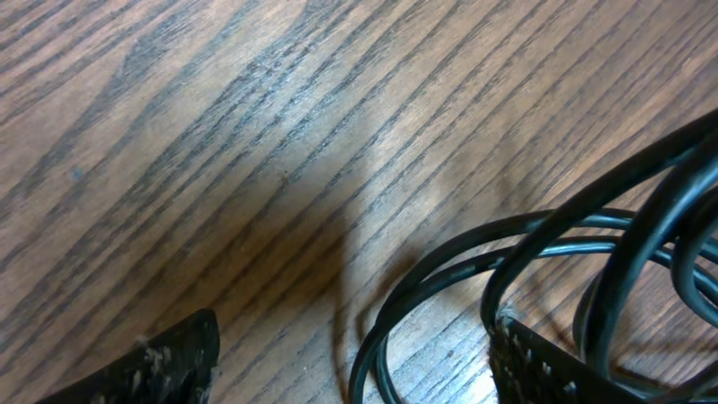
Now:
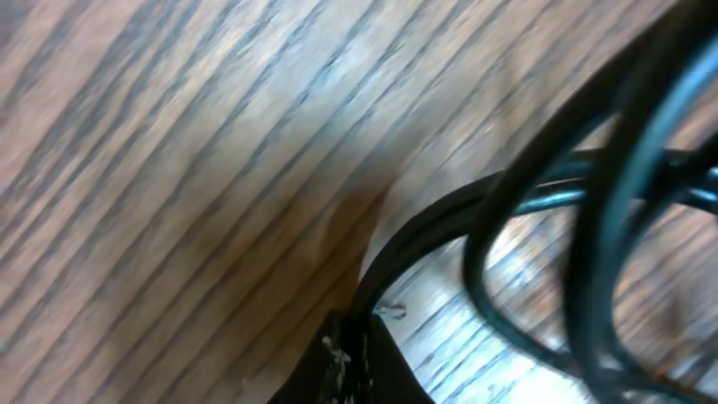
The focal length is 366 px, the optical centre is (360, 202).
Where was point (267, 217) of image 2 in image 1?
[337, 231]
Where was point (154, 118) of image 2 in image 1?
[254, 145]
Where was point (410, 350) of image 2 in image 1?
[437, 345]
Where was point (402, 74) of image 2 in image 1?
[446, 129]
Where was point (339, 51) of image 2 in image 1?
[403, 107]
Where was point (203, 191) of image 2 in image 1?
[288, 207]
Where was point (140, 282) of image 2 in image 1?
[226, 280]
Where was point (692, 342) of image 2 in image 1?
[635, 343]
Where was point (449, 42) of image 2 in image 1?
[481, 109]
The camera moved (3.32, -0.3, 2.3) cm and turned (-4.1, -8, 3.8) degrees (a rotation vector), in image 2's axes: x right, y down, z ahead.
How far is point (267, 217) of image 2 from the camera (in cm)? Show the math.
Match in image 1: (337, 231)
Lens distortion: small
With the camera's turn undone = (337, 231) rotated by (4.1, 8, -3.8) degrees = (389, 205)
Parallax in x = 389 - 267 = 122 px
Pixels from centre = 389 - 360 = 29 px
Depth = (focal length * move right - pixels from centre * move ahead) / parallax = (366 * 3.32 - 29 * 2.3) / 122 = (1215.12 - 66.7) / 122 = 1148.42 / 122 = 9.4 cm
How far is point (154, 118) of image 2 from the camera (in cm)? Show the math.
Match in image 1: (254, 145)
Lens distortion: small
With the camera's turn undone = (254, 145) rotated by (4.1, 8, -3.8) degrees = (302, 125)
Parallax in x = 302 - 154 = 148 px
Pixels from centre = 302 - 360 = -58 px
Depth = (focal length * move right - pixels from centre * move ahead) / parallax = (366 * 3.32 - (-58) * 2.3) / 148 = (1215.12 - (-133.4)) / 148 = 1348.52 / 148 = 9.1 cm
